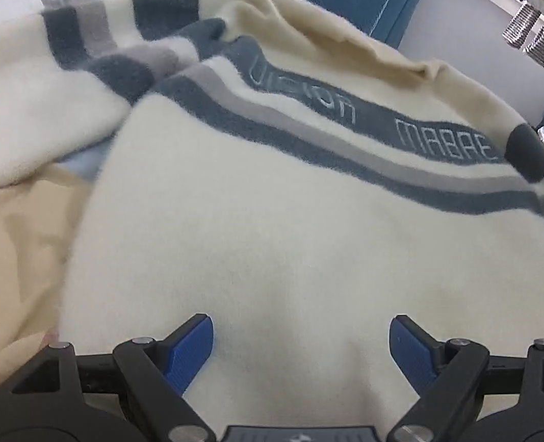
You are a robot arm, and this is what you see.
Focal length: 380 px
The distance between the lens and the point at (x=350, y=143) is 36 centimeters.
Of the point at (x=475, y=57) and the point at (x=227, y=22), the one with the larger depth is the point at (x=475, y=57).
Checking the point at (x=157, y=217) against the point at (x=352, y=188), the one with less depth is the point at (x=157, y=217).
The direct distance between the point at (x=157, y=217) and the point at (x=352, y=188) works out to 17 centimeters.
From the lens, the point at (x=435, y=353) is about 10 centimeters away.
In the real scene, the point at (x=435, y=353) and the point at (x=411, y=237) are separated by 20 centimeters, point to point.
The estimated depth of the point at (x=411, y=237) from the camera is 28 centimeters.
